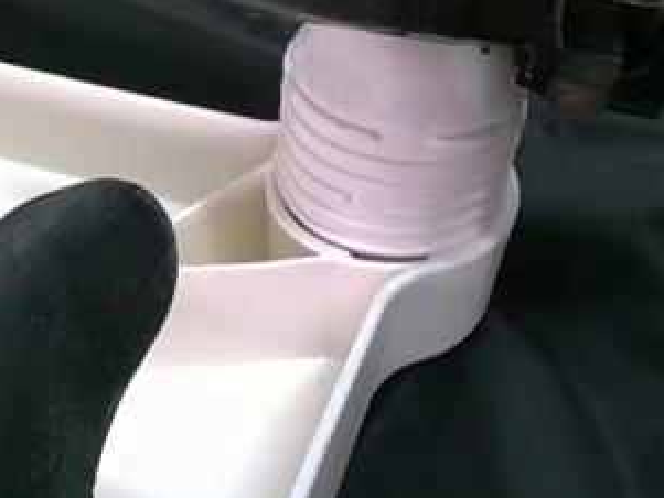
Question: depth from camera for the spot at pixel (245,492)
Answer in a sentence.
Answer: From the viewpoint of this photo, the spot at pixel (245,492) is 165mm away.

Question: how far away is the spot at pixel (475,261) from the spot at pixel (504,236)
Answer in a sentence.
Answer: Measured in 3D, the distance from the spot at pixel (504,236) to the spot at pixel (475,261) is 10mm.

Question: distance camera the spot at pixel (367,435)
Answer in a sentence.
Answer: Looking through the camera, the spot at pixel (367,435) is about 189mm away.

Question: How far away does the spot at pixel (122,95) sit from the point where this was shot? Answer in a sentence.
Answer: The z-distance from the camera to the spot at pixel (122,95) is 226mm.

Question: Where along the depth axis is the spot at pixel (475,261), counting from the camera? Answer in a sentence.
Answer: The photo places the spot at pixel (475,261) at a depth of 188mm.

